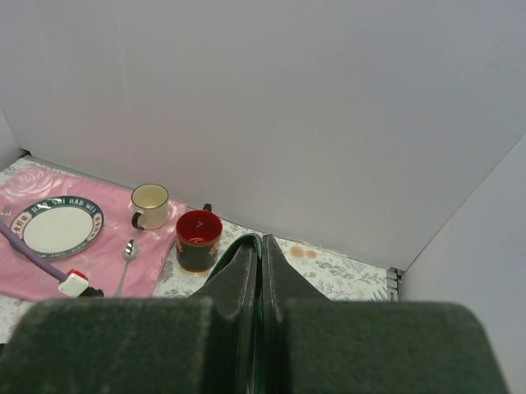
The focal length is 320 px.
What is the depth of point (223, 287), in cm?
8.6
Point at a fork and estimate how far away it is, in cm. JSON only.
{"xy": [6, 213], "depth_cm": 78.3}
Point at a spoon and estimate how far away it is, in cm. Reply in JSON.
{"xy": [130, 252], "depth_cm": 76.0}
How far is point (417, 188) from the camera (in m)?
0.726
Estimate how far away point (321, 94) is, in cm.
64.5
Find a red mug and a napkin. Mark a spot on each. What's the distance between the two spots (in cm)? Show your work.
Red mug: pixel (200, 227), depth ~ 78.7 cm
Napkin: pixel (101, 262), depth ~ 74.4 cm
Gap across the image ~ 23.4 cm
Depth gap = 78.7 - 74.4 = 4.3 cm
Total distance = sqrt(gap across the image**2 + depth gap**2) = sqrt(23.4**2 + 4.3**2) = 23.8 cm
